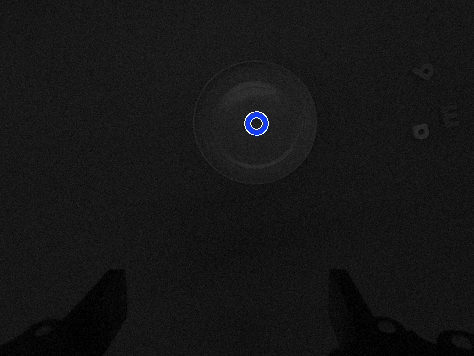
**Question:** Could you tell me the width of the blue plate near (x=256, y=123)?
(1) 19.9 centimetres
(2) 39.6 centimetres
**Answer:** 1

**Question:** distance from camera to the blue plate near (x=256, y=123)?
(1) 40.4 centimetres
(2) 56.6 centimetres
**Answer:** 2

